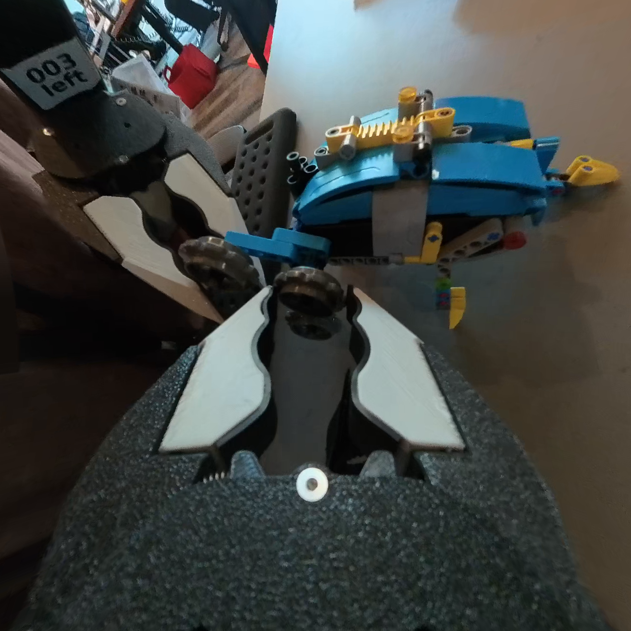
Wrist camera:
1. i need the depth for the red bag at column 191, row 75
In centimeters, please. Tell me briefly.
It's roughly 237.4 centimeters from the lens.
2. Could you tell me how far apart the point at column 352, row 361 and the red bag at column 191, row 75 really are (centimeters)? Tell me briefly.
I get 328.1 centimeters.
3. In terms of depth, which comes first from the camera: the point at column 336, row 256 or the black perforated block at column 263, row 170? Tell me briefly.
That would be the point at column 336, row 256.
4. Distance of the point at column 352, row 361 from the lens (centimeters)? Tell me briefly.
It's 21.5 centimeters away.
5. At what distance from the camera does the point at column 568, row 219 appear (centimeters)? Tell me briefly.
About 15.5 centimeters from the camera.
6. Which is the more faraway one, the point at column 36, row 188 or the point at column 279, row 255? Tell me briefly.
I'd go with the point at column 36, row 188.
